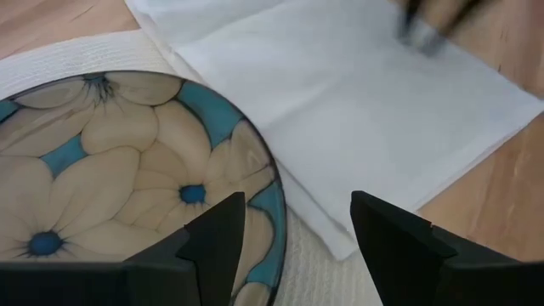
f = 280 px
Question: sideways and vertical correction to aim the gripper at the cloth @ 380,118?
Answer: Right by 0.071 m, up by 0.010 m

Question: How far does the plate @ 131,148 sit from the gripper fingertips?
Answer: 0.124 m

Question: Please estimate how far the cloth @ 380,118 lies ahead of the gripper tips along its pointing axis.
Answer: 0.112 m

